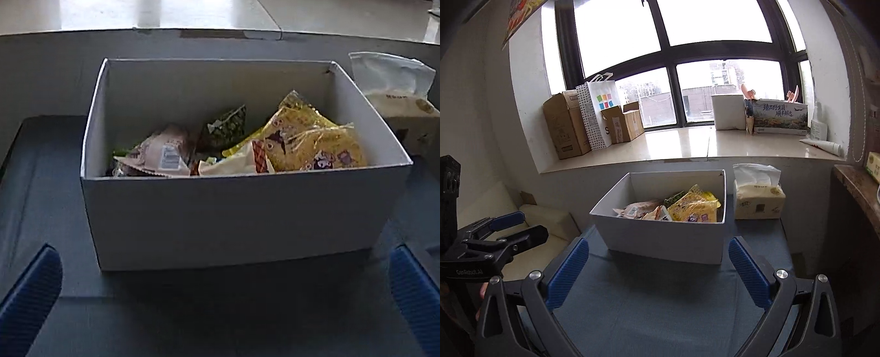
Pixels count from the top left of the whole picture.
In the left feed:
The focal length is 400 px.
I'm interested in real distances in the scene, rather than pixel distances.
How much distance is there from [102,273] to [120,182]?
12.2cm

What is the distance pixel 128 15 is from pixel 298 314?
45.0 centimetres

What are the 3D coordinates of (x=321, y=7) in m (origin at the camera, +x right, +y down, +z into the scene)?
(0.178, -0.296, 0.632)

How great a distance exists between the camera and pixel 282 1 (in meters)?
0.633

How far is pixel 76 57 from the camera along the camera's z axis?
496 mm

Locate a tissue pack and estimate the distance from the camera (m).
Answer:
[403, 102], 0.497 m

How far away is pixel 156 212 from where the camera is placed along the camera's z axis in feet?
1.041

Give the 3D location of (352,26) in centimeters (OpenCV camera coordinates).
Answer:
(21.4, -24.0, 57.6)

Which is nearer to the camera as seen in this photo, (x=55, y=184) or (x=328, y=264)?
(x=328, y=264)

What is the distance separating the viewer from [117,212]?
12.28 inches

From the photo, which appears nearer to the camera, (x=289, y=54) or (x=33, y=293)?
(x=33, y=293)

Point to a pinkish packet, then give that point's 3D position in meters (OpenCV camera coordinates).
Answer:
(159,155), at (-0.056, -0.021, 0.372)

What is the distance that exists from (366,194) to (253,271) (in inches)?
5.14

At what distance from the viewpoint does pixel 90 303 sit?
33.7 centimetres

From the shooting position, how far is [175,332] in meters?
0.327

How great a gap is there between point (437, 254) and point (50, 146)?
0.499 metres

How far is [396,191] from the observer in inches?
13.86

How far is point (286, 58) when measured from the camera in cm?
54.9

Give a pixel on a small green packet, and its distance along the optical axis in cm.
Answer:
(225, 121), 47.4 cm

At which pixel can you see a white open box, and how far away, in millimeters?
[242, 222], 341 millimeters

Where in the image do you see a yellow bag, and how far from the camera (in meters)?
(309,138), 0.396 meters

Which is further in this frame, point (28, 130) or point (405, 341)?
point (28, 130)
